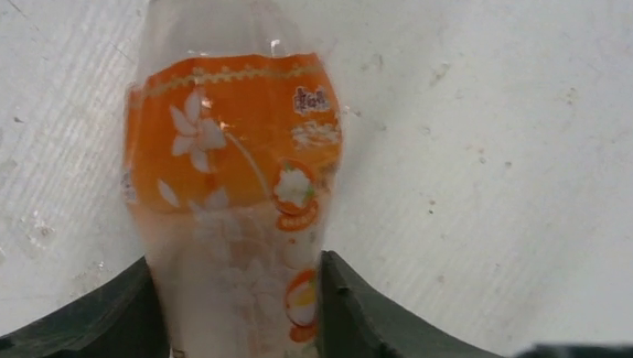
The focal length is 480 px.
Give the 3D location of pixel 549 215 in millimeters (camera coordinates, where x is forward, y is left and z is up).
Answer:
(200, -92, -15)

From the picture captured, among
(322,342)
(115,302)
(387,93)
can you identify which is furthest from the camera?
(387,93)

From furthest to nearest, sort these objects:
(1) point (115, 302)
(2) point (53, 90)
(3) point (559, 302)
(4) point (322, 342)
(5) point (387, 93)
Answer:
(3) point (559, 302) > (5) point (387, 93) > (2) point (53, 90) > (4) point (322, 342) > (1) point (115, 302)

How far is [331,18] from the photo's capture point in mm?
161

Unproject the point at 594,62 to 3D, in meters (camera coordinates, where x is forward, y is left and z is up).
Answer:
(0.189, -0.102, 0.043)

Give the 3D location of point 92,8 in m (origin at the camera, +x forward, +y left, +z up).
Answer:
(0.142, 0.069, 0.053)

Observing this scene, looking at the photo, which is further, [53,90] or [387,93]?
[387,93]

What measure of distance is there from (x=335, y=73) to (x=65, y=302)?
124 mm

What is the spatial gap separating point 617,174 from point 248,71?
0.554ft

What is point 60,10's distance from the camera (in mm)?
140

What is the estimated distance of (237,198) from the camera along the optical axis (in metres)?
0.101

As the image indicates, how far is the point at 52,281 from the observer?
0.511 feet

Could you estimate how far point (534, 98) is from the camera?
7.34 inches

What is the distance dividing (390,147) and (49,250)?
12.5cm

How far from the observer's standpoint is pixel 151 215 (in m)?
0.105

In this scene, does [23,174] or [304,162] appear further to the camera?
[23,174]

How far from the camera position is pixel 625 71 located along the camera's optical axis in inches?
7.62

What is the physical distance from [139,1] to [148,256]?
0.082 metres

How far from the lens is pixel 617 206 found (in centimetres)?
20.7

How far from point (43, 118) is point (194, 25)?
7.3 centimetres

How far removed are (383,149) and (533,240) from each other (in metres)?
0.077

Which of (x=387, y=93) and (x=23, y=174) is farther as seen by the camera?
(x=387, y=93)

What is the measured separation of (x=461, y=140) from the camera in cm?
18.3
